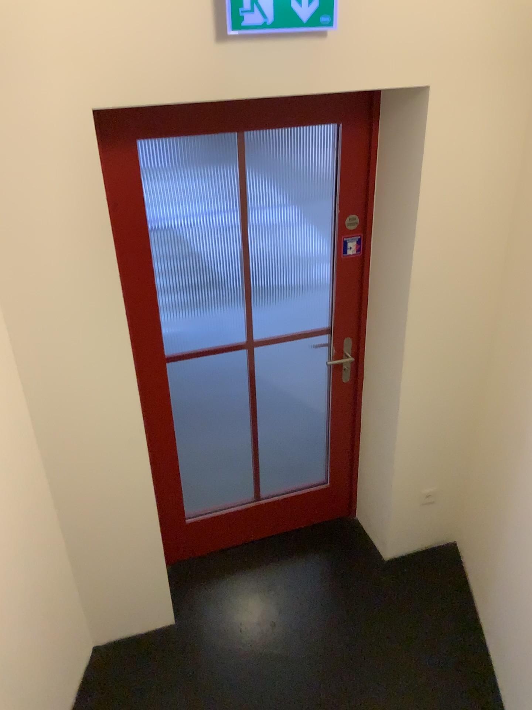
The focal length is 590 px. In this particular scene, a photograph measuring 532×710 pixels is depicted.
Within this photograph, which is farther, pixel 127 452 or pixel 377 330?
pixel 377 330

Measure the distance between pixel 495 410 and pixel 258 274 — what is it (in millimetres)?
2031

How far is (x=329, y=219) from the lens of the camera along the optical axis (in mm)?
3141

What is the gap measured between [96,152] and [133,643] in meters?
2.01

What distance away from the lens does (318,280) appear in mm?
3506

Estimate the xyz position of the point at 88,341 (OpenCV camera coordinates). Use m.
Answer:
(-0.56, -0.02, 1.87)

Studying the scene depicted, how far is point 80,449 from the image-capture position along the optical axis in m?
2.06

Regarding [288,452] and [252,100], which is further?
[288,452]

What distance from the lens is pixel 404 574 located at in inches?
110

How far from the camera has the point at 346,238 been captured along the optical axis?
2.43m

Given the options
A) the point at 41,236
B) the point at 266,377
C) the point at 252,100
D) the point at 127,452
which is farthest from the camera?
the point at 266,377

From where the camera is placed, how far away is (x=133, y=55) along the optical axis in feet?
5.12

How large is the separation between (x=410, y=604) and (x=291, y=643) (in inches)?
22.4

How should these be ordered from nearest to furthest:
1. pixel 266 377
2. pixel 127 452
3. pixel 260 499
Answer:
pixel 127 452
pixel 260 499
pixel 266 377

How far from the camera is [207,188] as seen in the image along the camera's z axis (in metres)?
3.78

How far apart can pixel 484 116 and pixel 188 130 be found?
0.98 m

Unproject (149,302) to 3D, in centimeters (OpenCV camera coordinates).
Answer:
(-44, -17, 228)

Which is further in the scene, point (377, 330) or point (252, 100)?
point (377, 330)

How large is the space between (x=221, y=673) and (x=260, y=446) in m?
1.48

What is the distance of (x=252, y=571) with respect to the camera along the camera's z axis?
2842 millimetres

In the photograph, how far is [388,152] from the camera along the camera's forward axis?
2150 millimetres

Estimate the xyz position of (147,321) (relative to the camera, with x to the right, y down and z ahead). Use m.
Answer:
(-0.46, -0.10, 2.30)

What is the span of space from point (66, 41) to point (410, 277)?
1346 millimetres
